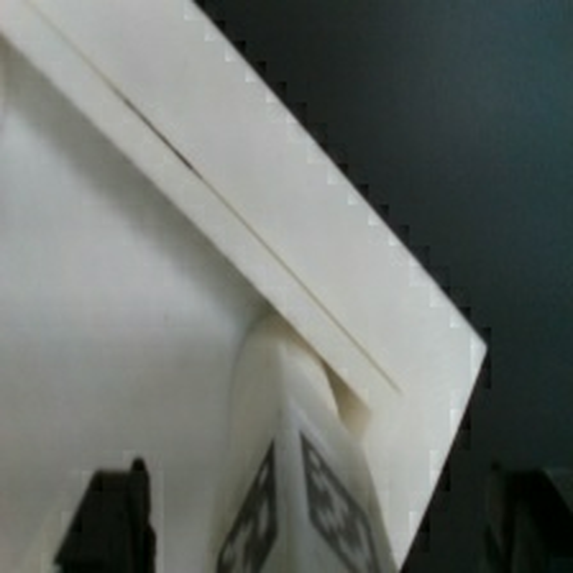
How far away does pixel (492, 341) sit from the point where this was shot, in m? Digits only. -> 0.156
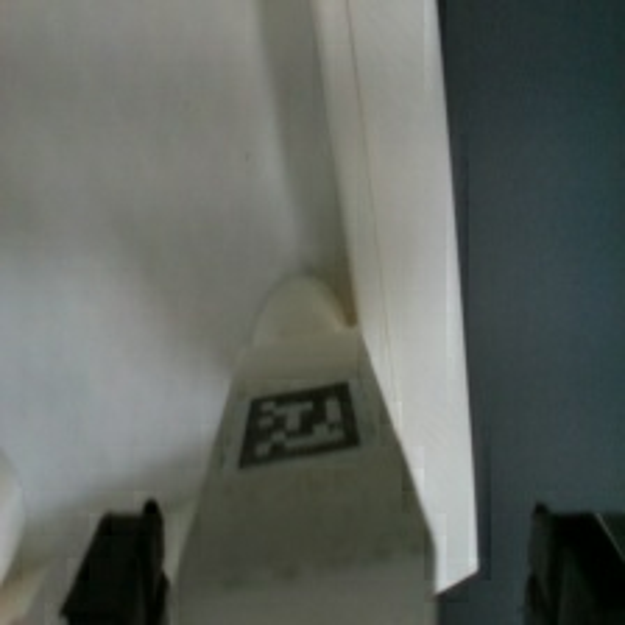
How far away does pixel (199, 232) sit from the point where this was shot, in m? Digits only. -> 0.137
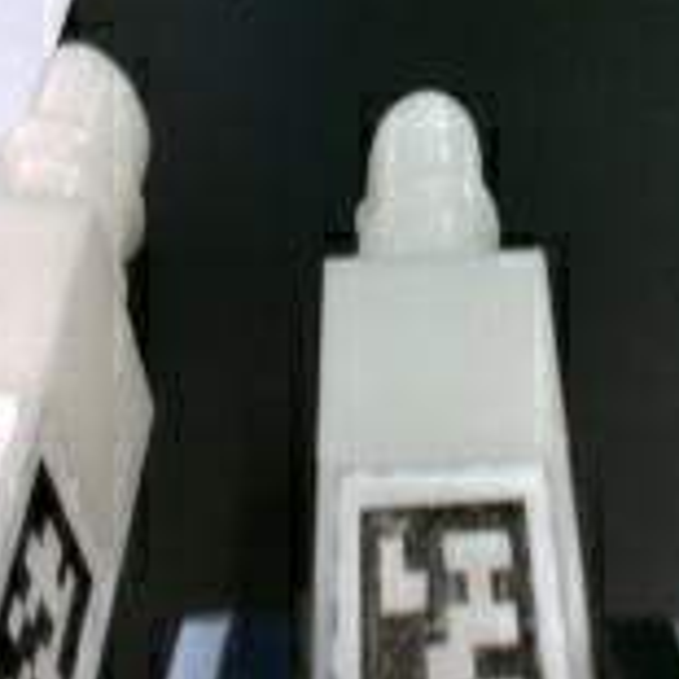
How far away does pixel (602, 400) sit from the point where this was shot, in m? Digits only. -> 0.118
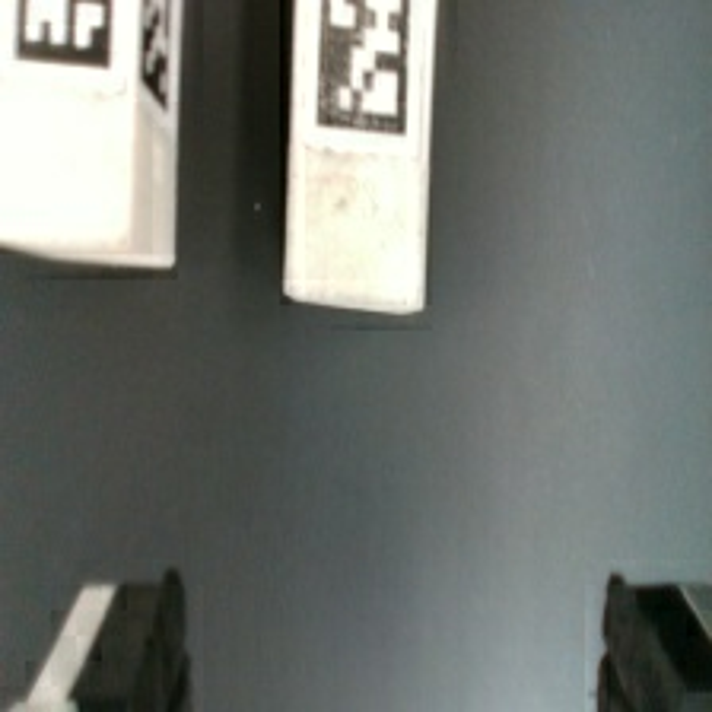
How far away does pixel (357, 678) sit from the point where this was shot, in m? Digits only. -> 0.138
